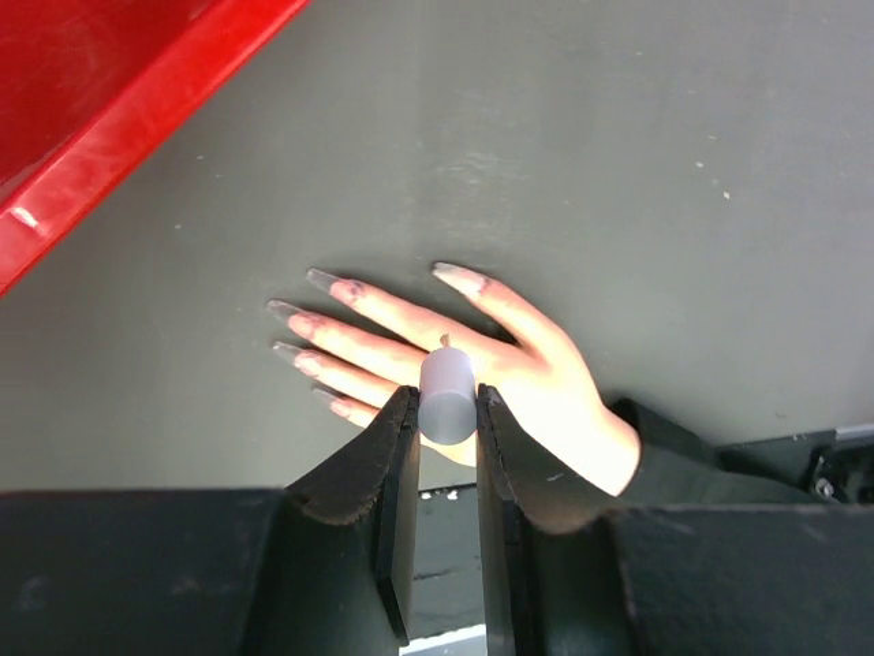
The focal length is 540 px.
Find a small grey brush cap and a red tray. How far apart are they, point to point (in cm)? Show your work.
Small grey brush cap: at (447, 388), depth ≈ 13.3 cm
Red tray: at (123, 135), depth ≈ 12.7 cm
Difference in the image plane ≈ 9.9 cm
Depth difference = 13.3 − 12.7 = 0.6 cm
Distance = √(difference in the image plane² + depth difference²) = √(9.9² + 0.6²) = 9.9 cm
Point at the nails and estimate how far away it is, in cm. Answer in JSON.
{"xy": [321, 279], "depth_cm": 23.6}
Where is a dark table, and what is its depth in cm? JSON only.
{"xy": [615, 164], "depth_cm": 26.7}
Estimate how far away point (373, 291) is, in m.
0.24
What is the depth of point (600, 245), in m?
0.28
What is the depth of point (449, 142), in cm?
23.4
